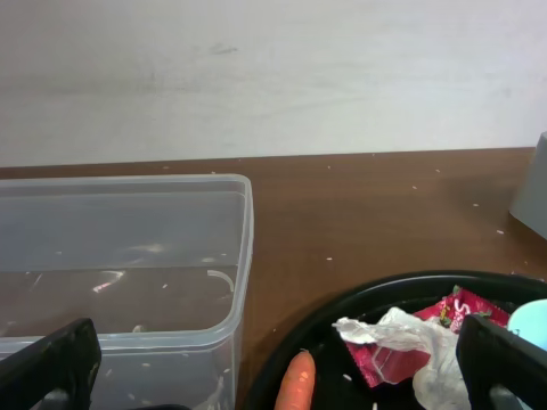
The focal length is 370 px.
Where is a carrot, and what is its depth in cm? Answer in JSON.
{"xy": [299, 379], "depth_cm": 24.5}
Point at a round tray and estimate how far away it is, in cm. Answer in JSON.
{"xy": [410, 290], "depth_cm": 32.8}
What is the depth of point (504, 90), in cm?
59.1
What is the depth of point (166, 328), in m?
0.312
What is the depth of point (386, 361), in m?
0.259
